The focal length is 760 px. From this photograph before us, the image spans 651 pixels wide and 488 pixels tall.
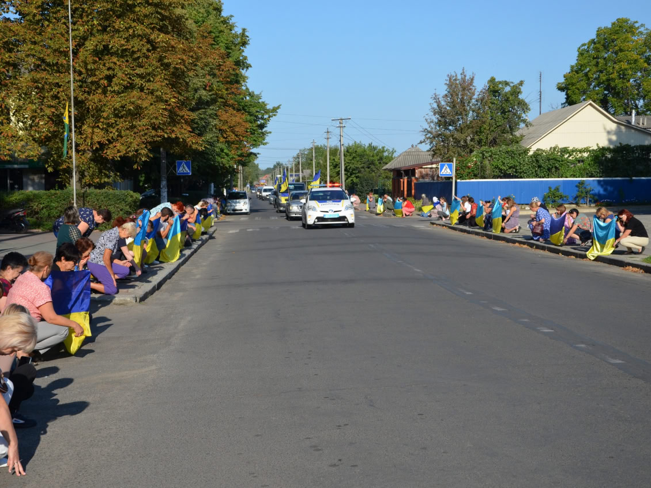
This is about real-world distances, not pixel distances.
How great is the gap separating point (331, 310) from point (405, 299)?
144 centimetres

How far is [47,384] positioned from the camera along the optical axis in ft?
23.0

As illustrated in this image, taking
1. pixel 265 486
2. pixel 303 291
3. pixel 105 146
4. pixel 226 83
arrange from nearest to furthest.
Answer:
pixel 265 486
pixel 303 291
pixel 105 146
pixel 226 83

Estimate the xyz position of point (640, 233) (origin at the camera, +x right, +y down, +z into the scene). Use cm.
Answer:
(756, -26, 1831)

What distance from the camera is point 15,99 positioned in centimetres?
3024

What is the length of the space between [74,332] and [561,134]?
59.1 meters

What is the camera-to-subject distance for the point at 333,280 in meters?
14.1

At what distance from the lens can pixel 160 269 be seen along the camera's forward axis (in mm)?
16303

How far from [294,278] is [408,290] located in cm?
290

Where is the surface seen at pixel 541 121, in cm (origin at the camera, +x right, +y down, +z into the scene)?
(1999, -1133, 7071)

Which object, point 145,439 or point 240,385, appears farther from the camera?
point 240,385

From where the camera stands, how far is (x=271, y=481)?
4.40 m

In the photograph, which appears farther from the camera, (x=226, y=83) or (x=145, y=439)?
(x=226, y=83)

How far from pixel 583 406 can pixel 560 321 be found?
12.9ft

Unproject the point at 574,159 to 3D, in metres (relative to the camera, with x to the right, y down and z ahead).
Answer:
(17.30, -5.86, 53.13)

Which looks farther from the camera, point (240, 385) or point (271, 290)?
point (271, 290)

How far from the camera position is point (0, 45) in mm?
29887

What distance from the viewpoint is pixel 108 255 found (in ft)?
39.9

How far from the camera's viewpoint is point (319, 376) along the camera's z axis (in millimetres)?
6937

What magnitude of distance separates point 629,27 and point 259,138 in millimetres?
39991

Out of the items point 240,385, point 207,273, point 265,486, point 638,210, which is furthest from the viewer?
point 638,210

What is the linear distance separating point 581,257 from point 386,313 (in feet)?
33.9

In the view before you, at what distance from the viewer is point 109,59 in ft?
97.6
